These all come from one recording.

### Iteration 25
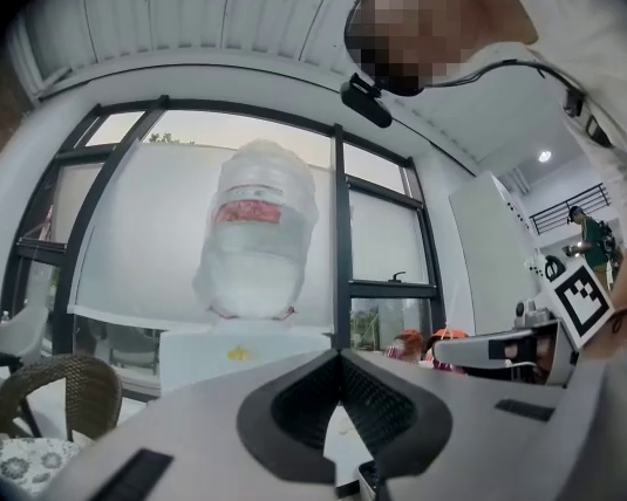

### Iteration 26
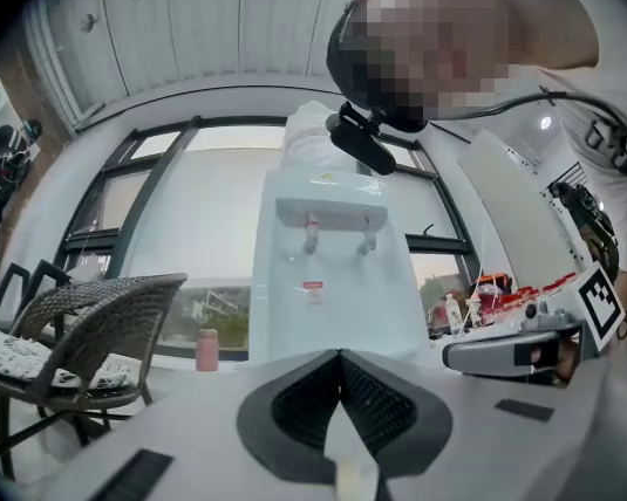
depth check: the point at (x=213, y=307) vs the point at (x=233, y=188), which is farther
point at (x=233, y=188)

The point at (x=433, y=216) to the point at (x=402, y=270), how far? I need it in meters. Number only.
1.38

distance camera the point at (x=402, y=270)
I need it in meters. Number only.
0.32

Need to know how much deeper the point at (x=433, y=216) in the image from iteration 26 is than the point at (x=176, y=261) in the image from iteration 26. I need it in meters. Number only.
0.38

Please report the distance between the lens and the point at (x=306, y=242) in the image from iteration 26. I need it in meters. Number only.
0.32

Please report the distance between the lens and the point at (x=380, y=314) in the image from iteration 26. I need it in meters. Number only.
0.29

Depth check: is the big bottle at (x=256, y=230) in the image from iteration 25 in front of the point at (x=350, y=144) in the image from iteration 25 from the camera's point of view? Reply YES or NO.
YES

